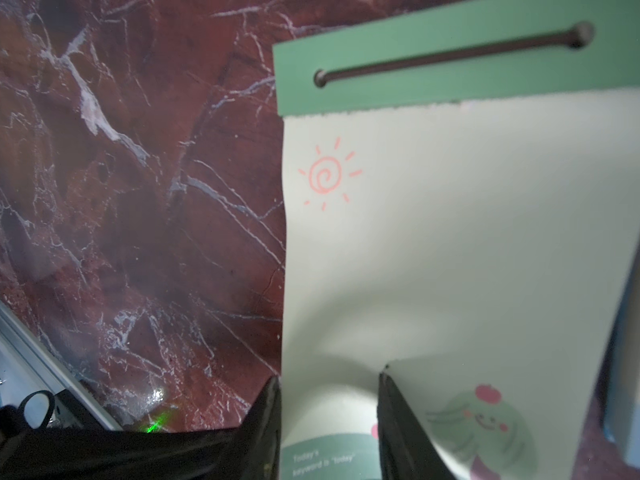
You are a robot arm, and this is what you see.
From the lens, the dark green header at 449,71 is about 6.4cm away.
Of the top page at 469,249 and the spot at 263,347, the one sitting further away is the spot at 263,347.
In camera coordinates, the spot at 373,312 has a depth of 9.1cm.
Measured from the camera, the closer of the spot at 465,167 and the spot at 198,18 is the spot at 465,167.
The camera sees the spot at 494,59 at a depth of 6.0cm.
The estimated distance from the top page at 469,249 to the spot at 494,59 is 4.2cm.
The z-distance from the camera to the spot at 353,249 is 8.9cm.
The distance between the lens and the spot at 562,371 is 6.8cm.
